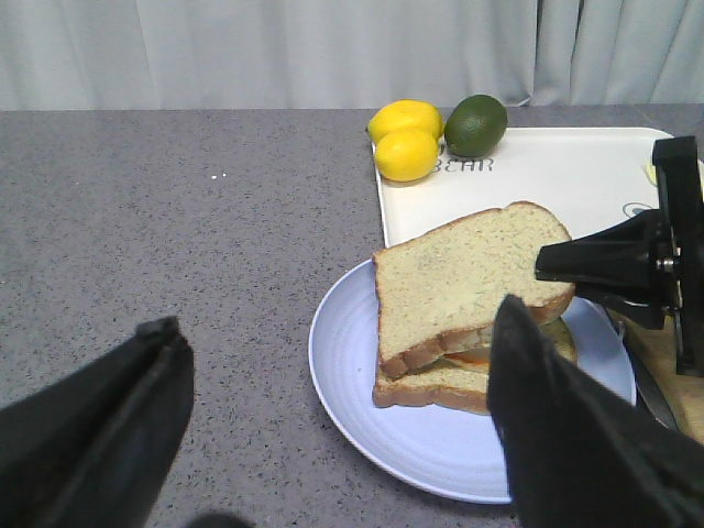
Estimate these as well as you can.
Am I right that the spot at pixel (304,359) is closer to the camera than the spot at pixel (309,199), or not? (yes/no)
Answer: yes
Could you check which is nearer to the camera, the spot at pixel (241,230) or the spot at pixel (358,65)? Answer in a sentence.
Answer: Comparing the spot at pixel (241,230) and the spot at pixel (358,65), the smaller distance from the camera belongs to the spot at pixel (241,230).
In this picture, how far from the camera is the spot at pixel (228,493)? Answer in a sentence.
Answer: Relative to the camera, the spot at pixel (228,493) sits at a depth of 330 mm.
